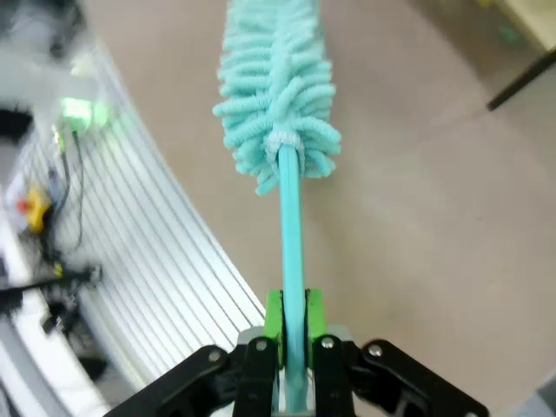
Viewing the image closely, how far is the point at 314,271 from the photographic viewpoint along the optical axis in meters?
0.386

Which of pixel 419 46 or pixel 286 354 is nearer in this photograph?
pixel 286 354

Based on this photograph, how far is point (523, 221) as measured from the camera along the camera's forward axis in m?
0.317

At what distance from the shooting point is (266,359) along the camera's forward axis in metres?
0.096

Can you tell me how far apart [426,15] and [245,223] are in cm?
38.3

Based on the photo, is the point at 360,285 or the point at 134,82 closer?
the point at 360,285

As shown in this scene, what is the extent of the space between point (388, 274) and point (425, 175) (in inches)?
5.07

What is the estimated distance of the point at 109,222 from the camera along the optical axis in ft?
2.051

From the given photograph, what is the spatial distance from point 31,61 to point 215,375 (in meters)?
0.664

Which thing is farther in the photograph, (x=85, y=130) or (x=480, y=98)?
(x=85, y=130)

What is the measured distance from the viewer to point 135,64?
44.0 cm

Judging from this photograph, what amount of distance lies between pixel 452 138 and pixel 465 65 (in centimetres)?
10.6

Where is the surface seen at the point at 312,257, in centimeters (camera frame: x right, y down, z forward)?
(4.4, 5.2, 38.6)

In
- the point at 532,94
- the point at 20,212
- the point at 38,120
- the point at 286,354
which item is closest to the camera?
the point at 286,354

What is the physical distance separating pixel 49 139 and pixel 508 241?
2.914ft

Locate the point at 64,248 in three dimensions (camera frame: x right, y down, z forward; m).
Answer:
(-0.536, 0.085, 0.664)

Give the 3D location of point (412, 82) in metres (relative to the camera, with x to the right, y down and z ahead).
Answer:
(0.170, -0.166, 0.346)

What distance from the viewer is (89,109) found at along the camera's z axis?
59.6 cm

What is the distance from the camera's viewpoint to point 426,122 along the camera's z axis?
1.131 ft

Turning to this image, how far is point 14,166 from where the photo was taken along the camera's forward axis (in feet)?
2.390

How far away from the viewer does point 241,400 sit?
0.077 m

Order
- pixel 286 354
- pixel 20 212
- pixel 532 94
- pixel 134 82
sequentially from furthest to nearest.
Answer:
pixel 20 212
pixel 134 82
pixel 532 94
pixel 286 354

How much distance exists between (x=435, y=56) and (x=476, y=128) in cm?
10.6
